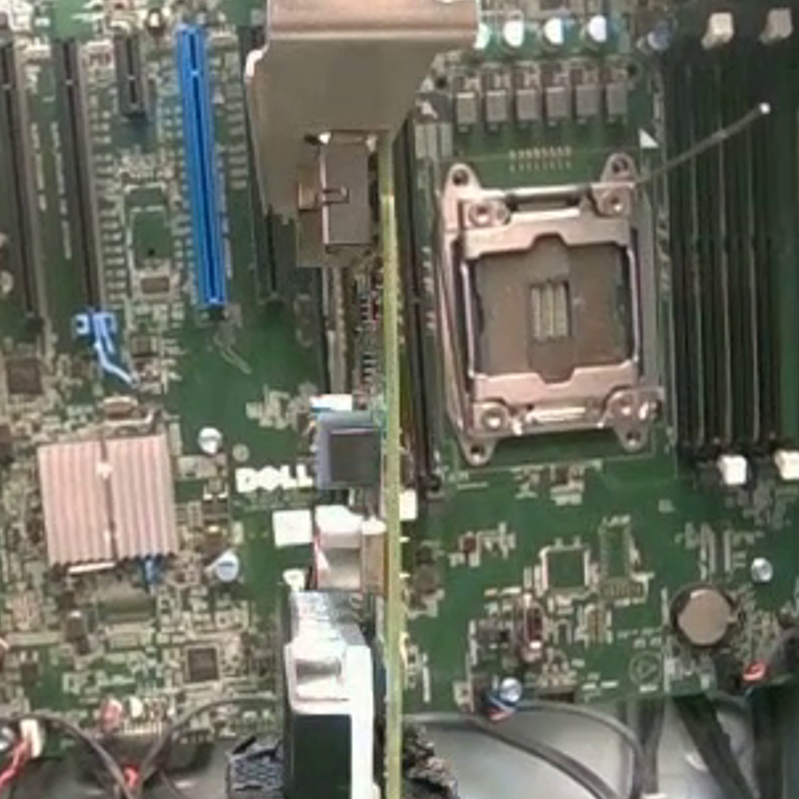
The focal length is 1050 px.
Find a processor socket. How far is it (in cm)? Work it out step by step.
Location: (548, 279)
Opposite edges: (541, 189), (556, 432)
Apparent span = √((556 - 541)² + (432 - 189)²) = 243 px
True span ≈ 8.3 cm
Distance = focal length · true span / apparent span = 1050 · 8.3 / 243 = 35.9 cm
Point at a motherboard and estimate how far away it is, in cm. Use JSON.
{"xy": [125, 384], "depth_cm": 35.6}
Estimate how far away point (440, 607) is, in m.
0.371
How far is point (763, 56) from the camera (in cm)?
35.0
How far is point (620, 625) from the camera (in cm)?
37.6
